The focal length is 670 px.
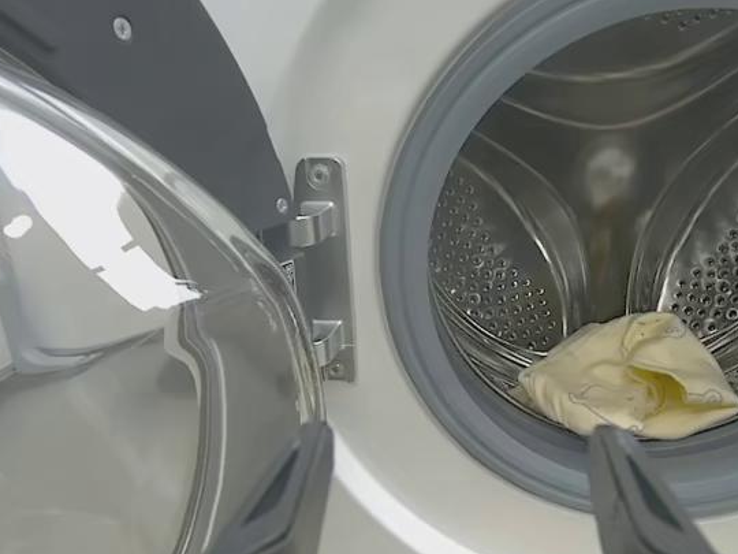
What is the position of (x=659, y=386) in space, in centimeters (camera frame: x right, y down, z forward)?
(21.6, 8.1, 47.1)

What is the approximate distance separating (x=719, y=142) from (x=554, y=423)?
0.358 m

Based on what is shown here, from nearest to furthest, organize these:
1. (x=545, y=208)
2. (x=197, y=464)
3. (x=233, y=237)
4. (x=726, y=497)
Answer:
(x=233, y=237) < (x=197, y=464) < (x=726, y=497) < (x=545, y=208)

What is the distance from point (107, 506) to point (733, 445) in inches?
14.88

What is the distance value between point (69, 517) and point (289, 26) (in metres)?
0.245

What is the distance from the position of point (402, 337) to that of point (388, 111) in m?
0.133

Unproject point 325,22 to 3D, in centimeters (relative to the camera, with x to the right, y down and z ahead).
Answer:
(-2.0, -12.7, 35.2)

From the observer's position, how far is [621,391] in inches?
18.42

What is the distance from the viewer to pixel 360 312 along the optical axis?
41.6 centimetres

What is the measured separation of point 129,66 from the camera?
0.259 metres

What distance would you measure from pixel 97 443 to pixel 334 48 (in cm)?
22.6

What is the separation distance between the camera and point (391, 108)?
373 millimetres

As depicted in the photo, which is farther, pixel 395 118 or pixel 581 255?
pixel 581 255

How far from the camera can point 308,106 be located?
1.233ft

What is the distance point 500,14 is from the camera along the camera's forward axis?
0.345 m

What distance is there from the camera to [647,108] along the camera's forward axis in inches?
24.52

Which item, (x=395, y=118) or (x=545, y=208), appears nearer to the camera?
(x=395, y=118)

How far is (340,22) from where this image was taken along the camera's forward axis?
0.355 m

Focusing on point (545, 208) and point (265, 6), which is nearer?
point (265, 6)

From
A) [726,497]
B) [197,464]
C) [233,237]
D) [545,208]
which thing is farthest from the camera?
[545,208]

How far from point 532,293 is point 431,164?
14.67 inches

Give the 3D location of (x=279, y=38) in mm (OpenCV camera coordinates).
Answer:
(-43, -118, 355)

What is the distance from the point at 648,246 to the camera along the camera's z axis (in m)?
0.691
